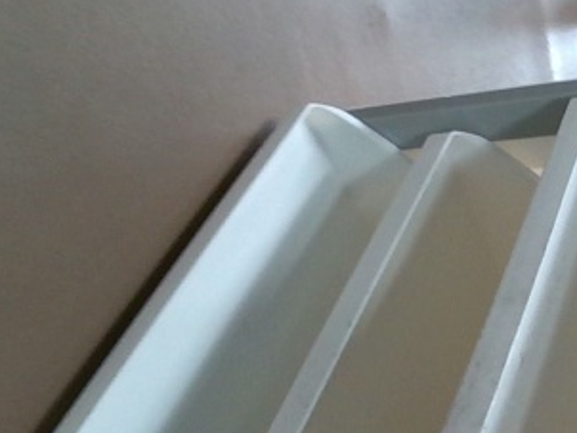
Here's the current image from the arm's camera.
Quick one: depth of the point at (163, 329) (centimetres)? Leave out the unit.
28.3
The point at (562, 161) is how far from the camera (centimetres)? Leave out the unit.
25.5
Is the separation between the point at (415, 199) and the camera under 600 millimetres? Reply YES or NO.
YES.
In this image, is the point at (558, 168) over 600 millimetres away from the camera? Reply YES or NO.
NO.
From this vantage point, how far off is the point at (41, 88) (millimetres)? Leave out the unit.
271
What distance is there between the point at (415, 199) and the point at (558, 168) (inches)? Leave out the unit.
2.4
